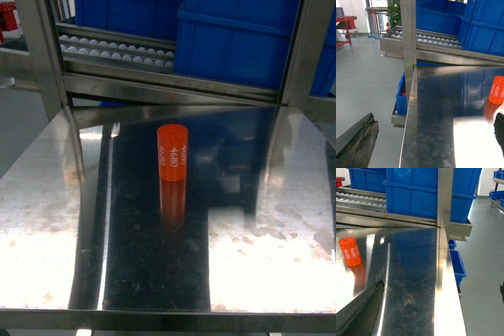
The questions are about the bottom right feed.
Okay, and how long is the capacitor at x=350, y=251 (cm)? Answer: ~9.3 centimeters.
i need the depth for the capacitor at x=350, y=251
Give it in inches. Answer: ~17.1 inches.
